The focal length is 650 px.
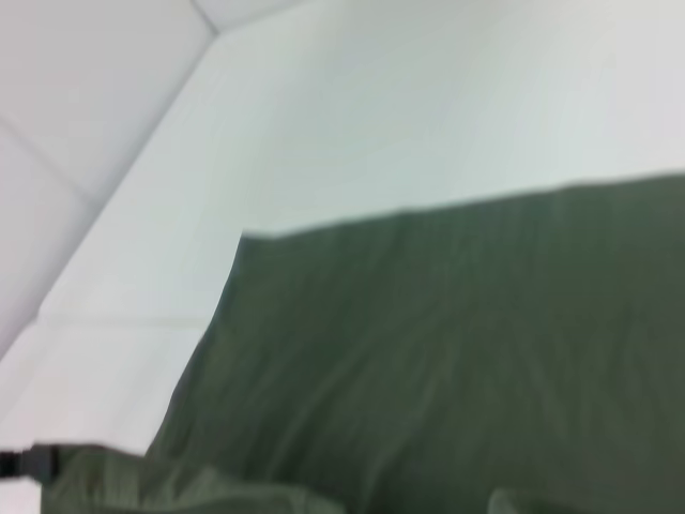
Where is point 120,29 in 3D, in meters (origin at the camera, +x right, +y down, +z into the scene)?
(-0.363, -0.366, 1.042)

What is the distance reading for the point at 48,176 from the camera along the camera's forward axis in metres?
0.952

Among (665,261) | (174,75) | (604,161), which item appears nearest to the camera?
(665,261)

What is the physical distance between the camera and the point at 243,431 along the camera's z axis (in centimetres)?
53.9

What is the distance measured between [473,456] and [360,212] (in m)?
0.287

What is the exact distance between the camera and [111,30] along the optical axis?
3.381ft

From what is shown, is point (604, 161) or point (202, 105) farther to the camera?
point (202, 105)

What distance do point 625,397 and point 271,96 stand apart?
67.0 centimetres

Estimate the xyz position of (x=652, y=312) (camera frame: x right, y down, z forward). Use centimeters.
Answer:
(18.7, 3.3, 40.2)

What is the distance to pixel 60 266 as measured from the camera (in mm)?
961

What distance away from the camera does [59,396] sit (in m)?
0.733

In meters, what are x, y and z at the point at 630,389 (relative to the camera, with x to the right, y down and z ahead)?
(0.163, 0.075, 0.378)

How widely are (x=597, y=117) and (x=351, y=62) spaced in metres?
0.385

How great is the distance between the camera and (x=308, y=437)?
0.497 metres

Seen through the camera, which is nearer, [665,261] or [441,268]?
[665,261]

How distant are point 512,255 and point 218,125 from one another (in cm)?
57.9

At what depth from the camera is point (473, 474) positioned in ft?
1.335

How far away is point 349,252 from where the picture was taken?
60.4 cm

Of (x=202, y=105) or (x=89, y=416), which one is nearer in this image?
(x=89, y=416)

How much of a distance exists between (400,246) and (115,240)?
49.7cm

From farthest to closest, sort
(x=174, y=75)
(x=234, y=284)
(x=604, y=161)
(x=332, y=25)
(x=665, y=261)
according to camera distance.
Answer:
(x=174, y=75)
(x=332, y=25)
(x=234, y=284)
(x=604, y=161)
(x=665, y=261)

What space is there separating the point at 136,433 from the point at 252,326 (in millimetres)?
149

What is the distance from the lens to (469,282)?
503mm
